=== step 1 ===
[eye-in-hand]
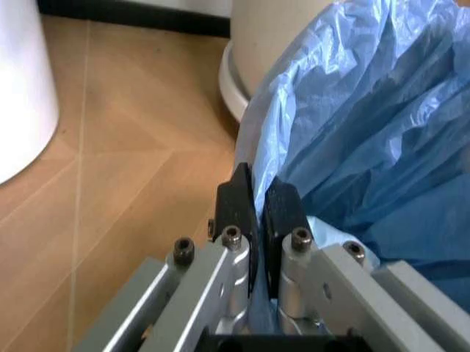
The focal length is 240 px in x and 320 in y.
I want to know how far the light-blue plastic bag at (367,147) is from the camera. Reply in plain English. Looks like 19.1 centimeters.
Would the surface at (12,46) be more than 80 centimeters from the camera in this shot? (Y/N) N
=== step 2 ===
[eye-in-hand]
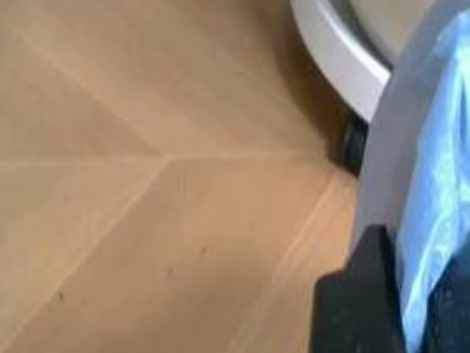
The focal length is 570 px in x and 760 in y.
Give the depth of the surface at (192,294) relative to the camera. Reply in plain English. The surface at (192,294) sits about 51.8 centimeters away.
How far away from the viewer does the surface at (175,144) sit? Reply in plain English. I'd estimate 60.6 centimeters.
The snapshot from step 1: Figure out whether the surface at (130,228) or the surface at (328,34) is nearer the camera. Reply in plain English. That would be the surface at (328,34).
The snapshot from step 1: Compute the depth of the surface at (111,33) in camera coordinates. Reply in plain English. Its depth is about 74.5 centimeters.
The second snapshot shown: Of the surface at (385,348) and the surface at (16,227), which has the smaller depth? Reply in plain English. The surface at (385,348) is closer to the camera.
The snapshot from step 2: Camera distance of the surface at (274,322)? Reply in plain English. The surface at (274,322) sits about 51.3 centimeters away.
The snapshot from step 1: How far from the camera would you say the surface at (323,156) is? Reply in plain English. Maybe 19.5 centimeters.
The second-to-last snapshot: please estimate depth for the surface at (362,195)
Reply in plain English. Its depth is about 21.3 centimeters.
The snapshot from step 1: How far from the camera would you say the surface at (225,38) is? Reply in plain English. About 93.0 centimeters.
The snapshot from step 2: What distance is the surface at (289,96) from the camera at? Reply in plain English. I'd say 67.2 centimeters.
